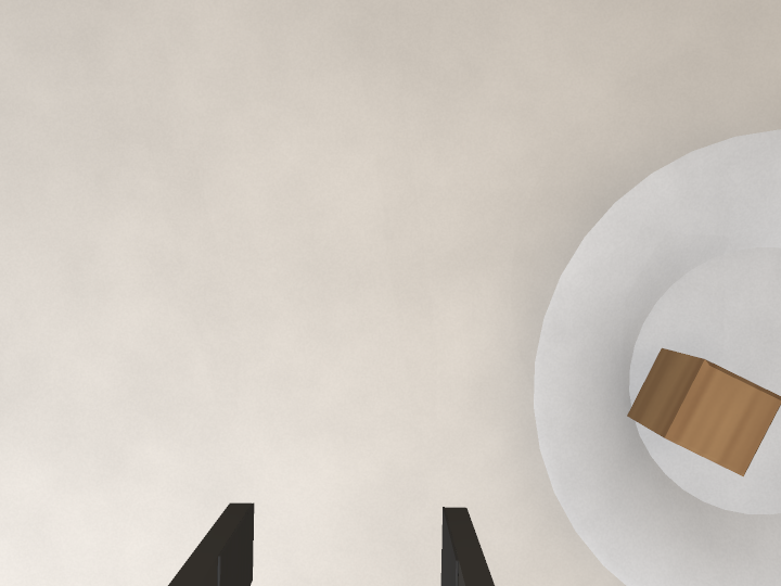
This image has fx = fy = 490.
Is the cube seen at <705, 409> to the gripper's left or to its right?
right

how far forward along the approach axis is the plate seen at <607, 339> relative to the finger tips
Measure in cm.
approximately 1.0 centimetres

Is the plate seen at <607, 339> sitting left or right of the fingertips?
right

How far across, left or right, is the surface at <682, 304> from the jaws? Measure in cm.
right by 10.4 centimetres

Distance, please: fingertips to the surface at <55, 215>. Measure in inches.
approximately 5.4 inches

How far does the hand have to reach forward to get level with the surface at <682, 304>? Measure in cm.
approximately 1.6 centimetres

